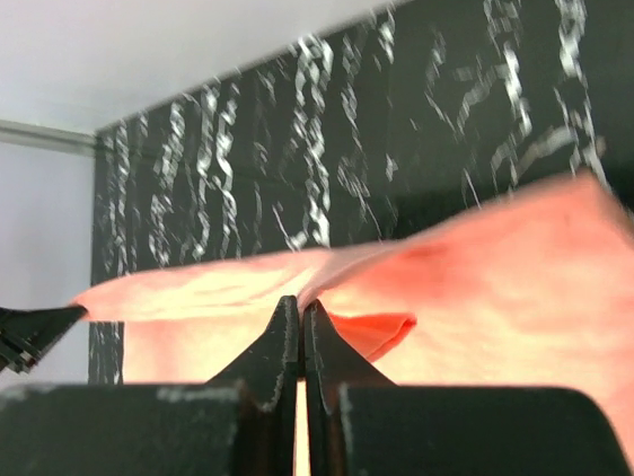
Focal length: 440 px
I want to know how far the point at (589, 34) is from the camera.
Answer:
About 10 inches.
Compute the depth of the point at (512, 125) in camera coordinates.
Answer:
About 11 inches.
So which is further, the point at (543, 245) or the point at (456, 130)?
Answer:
The point at (456, 130).
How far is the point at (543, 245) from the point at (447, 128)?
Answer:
About 4 inches.
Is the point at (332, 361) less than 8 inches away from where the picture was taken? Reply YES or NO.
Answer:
YES.
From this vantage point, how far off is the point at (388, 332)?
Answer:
About 13 inches.
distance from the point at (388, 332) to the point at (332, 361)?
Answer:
About 9 inches.
